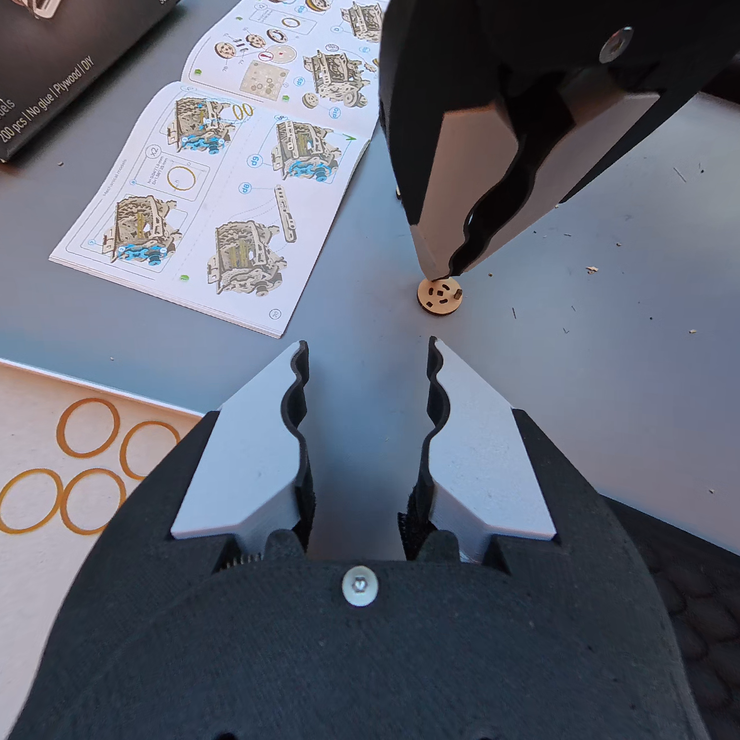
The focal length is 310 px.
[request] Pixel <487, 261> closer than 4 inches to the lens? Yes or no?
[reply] No
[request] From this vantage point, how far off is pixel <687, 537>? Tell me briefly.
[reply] That's 5.4 inches.
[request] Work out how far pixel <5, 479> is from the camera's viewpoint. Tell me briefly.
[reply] 5.7 inches.
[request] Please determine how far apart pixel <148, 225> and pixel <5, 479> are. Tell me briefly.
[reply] They're about 5.8 inches apart.
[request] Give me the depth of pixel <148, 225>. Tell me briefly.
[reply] Looks like 7.3 inches.
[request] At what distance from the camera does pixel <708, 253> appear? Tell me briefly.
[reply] Estimated at 7.8 inches.
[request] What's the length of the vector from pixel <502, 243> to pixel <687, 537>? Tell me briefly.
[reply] Roughly 6.1 inches.
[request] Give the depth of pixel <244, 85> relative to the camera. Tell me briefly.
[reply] 8.5 inches, roughly.
